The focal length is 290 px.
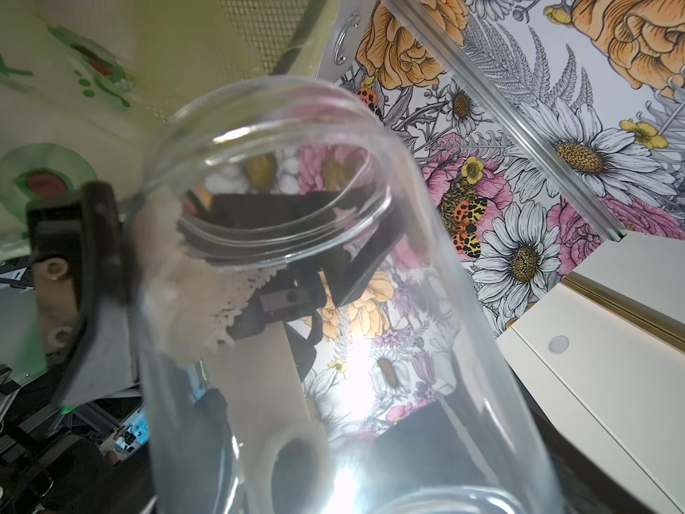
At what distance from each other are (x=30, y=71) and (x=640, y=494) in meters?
2.43

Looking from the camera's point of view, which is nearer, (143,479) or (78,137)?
(143,479)

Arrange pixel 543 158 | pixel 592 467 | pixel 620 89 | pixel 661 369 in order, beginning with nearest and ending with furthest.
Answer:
pixel 592 467
pixel 620 89
pixel 543 158
pixel 661 369

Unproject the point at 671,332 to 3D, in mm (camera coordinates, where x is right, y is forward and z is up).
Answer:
(1920, 1575, -411)

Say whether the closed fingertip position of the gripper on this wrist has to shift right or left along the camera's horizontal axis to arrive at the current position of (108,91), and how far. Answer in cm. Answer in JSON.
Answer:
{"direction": "left", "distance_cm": 12.6}

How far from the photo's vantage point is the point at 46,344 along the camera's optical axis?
0.10 meters

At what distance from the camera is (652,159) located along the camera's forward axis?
0.47 meters

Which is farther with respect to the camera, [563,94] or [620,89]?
[563,94]

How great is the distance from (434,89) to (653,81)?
42.6cm

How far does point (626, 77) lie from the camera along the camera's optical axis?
386mm

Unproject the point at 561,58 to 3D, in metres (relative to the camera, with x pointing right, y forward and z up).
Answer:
(0.365, 0.448, 0.308)

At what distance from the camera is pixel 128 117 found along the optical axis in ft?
0.51

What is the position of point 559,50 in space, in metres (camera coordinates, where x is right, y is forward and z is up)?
(0.354, 0.437, 0.313)

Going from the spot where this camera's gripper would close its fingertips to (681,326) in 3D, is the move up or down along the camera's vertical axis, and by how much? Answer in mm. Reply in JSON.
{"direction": "down", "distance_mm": 323}

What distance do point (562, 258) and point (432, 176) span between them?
17.39 inches

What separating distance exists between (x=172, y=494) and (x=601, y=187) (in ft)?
2.97

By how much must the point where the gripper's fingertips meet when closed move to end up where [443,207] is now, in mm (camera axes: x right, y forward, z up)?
(275, 680, 176)

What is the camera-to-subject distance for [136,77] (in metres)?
0.17

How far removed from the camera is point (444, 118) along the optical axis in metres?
0.72

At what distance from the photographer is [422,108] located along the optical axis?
71.6cm

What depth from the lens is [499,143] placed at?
28.39 inches

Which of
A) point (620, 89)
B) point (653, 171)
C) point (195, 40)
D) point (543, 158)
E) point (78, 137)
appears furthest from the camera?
point (543, 158)

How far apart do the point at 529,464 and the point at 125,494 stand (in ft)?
0.31

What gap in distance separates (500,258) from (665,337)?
1703 millimetres

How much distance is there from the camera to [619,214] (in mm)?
688

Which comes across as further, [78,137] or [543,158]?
[543,158]

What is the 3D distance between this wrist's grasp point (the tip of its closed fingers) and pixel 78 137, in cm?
16.3
